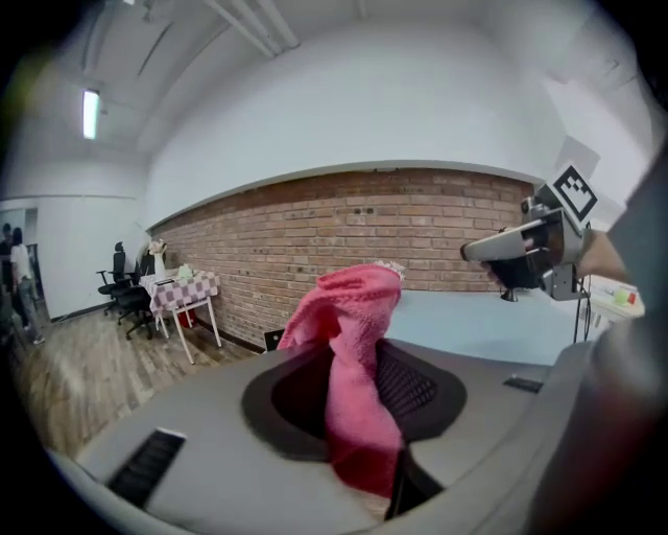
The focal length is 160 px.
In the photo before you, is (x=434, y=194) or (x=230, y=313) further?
(x=230, y=313)

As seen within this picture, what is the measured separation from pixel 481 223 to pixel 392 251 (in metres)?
0.53

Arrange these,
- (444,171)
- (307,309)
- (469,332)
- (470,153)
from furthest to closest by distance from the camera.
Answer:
(444,171)
(470,153)
(469,332)
(307,309)

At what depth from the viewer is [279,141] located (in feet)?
2.53

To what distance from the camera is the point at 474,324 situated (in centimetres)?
43.8

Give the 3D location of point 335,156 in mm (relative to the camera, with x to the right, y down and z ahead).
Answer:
(-33, -547, 707)

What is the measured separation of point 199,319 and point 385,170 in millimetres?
2374

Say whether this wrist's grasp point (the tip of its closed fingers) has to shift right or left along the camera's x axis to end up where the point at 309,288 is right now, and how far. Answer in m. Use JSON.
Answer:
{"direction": "left", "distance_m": 0.218}

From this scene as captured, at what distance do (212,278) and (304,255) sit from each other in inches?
36.86

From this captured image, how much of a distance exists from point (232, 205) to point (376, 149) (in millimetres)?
1151

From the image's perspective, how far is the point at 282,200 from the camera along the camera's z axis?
0.96 metres

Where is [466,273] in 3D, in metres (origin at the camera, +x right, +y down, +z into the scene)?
(0.685, 0.052, 0.738)

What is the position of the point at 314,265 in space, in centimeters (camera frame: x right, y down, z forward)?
(-16.9, 1.2, 96.6)

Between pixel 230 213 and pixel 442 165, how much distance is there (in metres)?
1.50

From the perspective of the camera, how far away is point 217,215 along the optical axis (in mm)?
1156

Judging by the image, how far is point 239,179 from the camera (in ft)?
2.90

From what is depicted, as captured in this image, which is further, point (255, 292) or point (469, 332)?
point (255, 292)

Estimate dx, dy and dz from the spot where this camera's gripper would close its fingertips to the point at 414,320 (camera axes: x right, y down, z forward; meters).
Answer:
(0.255, 0.150, 0.410)

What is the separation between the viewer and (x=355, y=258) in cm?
89.4

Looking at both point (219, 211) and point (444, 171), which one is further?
point (219, 211)

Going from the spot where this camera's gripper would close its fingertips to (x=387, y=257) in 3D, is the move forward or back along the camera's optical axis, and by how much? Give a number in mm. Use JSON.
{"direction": "forward", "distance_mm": 736}

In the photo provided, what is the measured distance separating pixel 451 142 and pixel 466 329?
820mm

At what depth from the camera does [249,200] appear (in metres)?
1.04

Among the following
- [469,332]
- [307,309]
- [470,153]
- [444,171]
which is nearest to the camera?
[307,309]

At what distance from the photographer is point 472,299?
0.64m

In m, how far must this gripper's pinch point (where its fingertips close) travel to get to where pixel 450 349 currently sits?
0.42

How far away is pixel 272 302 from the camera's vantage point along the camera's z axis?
1093mm
